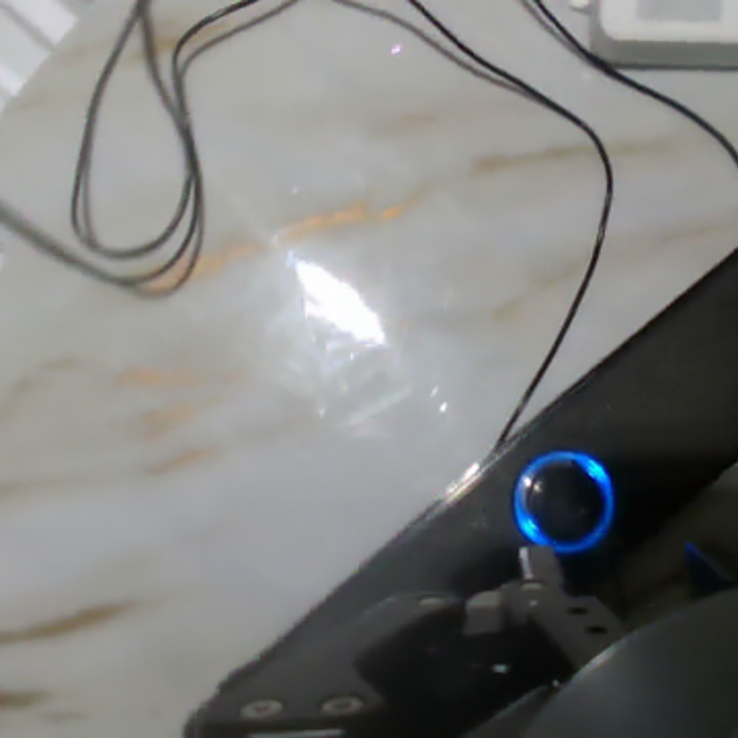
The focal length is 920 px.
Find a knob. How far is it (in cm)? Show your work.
Location: (564, 503)
Endpoints: (564, 452), (564, 552)
Size in pixels = 552 − 452 = 100 px
True size ≈ 3.6 cm
Depth = focal length × true size / size in pixels = 920 × 3.6 / 100 = 33.1 cm
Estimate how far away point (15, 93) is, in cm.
38.8
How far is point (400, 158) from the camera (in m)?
0.394
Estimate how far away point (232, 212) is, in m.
0.392
